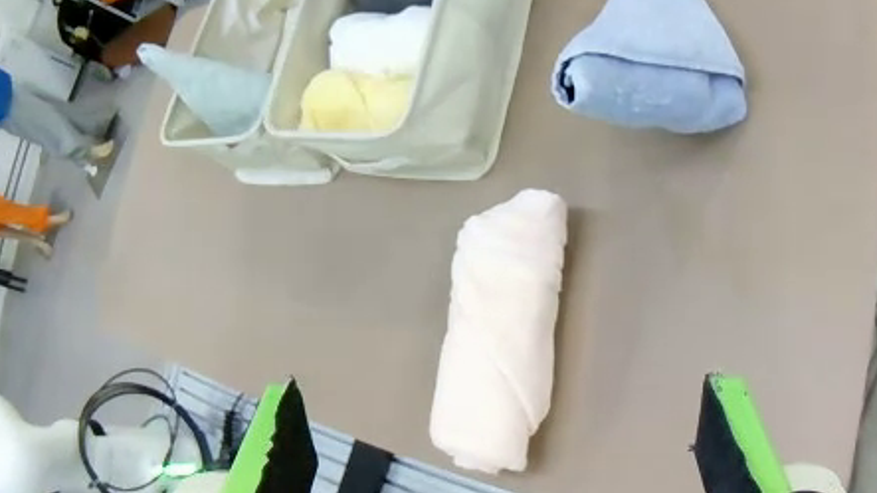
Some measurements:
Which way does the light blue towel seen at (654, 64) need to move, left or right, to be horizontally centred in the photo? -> Left
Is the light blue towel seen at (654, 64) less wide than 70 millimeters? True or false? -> False
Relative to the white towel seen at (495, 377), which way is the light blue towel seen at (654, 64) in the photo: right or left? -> Right
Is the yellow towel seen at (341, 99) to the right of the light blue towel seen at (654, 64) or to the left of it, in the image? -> Left
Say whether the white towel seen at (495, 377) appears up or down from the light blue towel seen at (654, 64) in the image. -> Down
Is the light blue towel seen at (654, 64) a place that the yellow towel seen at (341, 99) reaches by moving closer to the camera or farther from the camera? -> Closer
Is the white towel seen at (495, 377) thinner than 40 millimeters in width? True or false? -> False
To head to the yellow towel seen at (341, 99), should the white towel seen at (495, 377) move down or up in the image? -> Up
